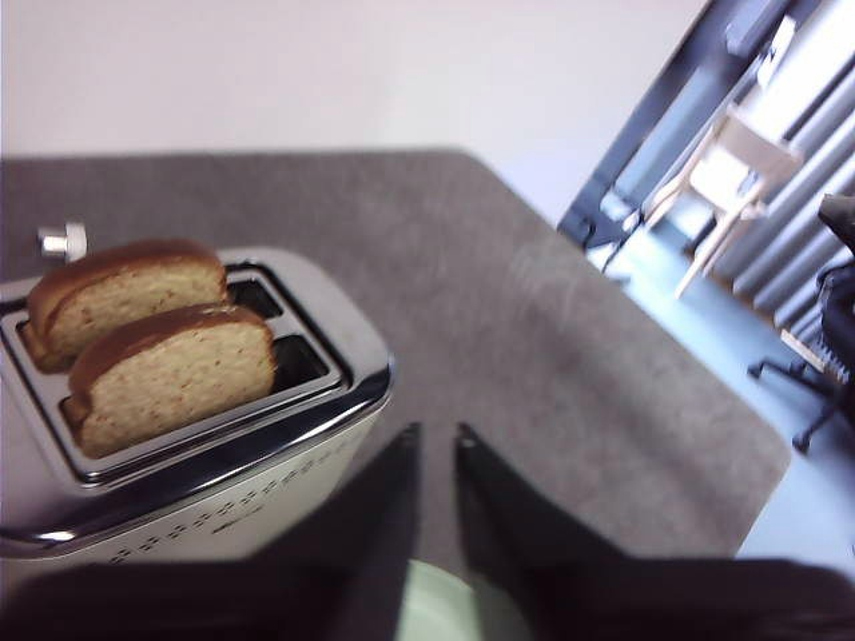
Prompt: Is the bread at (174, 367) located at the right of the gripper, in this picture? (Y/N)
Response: N

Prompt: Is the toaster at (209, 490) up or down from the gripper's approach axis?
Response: down

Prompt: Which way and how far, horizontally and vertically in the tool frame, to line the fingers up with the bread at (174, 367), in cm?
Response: left 13.1 cm, down 5.6 cm

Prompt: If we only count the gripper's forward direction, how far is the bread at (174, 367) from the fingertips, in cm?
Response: 16.8 cm

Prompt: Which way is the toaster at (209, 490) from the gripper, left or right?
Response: left

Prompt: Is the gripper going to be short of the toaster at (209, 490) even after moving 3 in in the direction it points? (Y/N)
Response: Y

